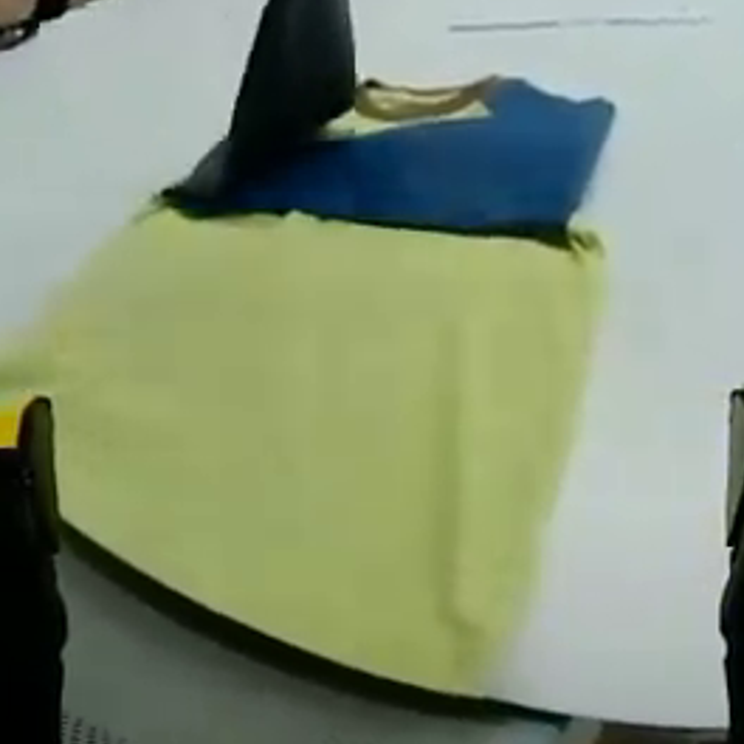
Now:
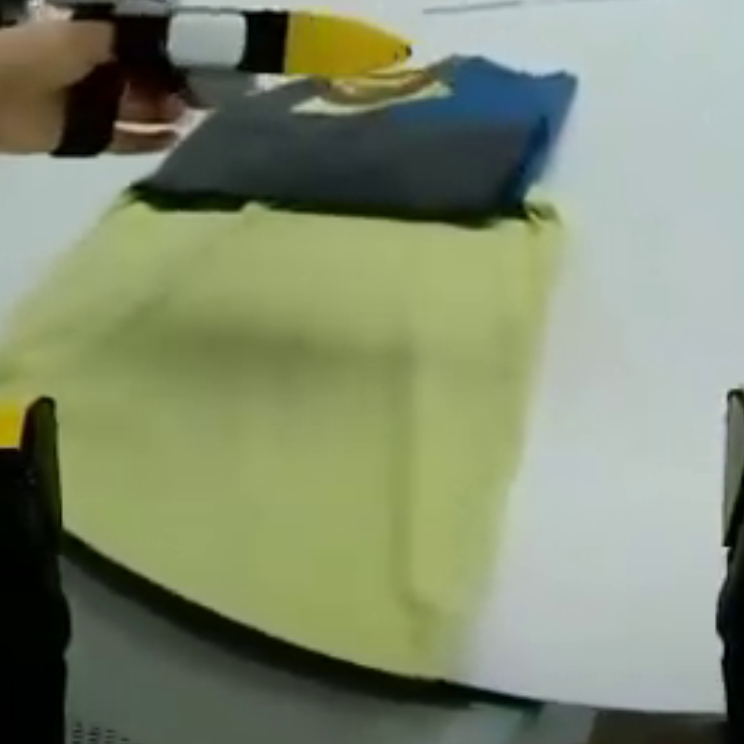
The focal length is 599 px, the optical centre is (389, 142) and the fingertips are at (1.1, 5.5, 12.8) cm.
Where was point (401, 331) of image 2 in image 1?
[442, 346]
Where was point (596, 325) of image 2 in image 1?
[636, 351]
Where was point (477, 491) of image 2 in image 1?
[521, 511]
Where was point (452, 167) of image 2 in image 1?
[490, 187]
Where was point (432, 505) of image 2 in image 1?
[476, 524]
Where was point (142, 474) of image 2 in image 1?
[167, 480]
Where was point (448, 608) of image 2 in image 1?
[492, 627]
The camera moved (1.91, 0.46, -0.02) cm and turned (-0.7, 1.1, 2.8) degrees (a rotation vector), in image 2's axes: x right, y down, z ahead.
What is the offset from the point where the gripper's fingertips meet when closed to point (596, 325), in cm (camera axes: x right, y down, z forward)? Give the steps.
In image 1: (636, 351)
Lens distortion: too large to triangulate
Depth ≈ 24.6 cm
Right of the camera ≈ 9.2 cm
Down from the camera ≈ 8.2 cm
From the fingertips = (right, down, depth) - fingertips = (9.2, 8.2, 24.6) - (1.1, 5.5, 12.8) = (8.1, 2.7, 11.8) cm
Would the fingertips close on that exact spot? no
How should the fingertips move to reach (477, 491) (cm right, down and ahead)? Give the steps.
In image 1: (521, 511)
Lens distortion: too large to triangulate
Depth ≈ 19.0 cm
Right of the camera ≈ 3.2 cm
Down from the camera ≈ 12.8 cm
From the fingertips = (right, down, depth) - fingertips = (3.2, 12.8, 19.0) - (1.1, 5.5, 12.8) = (2.1, 7.3, 6.2) cm
Would the fingertips close on that exact spot? no
